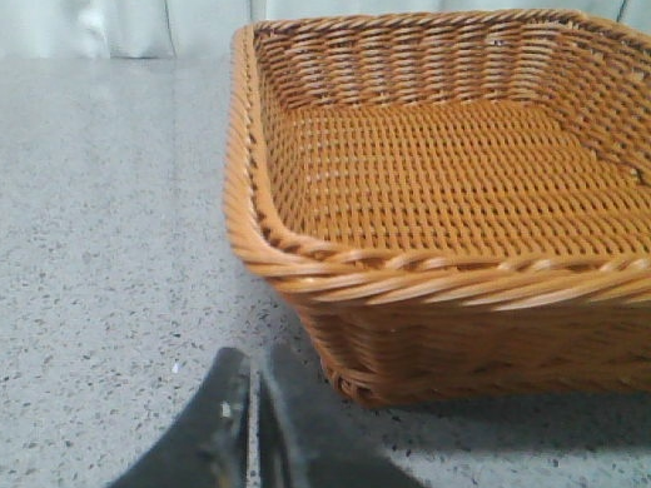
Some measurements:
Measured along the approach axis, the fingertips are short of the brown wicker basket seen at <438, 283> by 3.5 centimeters.
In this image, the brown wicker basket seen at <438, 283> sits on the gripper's right.
